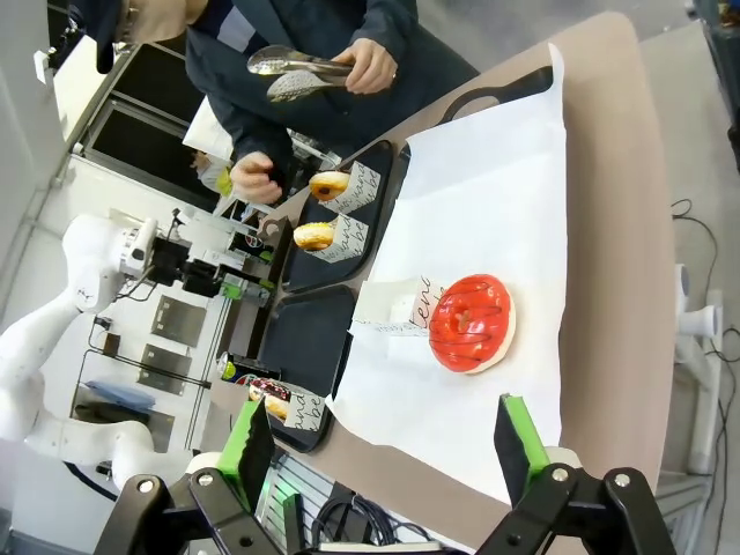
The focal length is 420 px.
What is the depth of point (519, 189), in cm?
39.9
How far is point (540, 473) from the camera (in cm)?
9.1
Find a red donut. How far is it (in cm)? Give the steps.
Location: (474, 318)
Opposite edges: (472, 275), (472, 372)
Size in the image = 372 - 275 = 97 px
True size ~ 9.0 cm
Distance = focal length * true size / size in the image = 420 * 9.0 / 97 = 39.0 cm
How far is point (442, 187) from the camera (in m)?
0.508
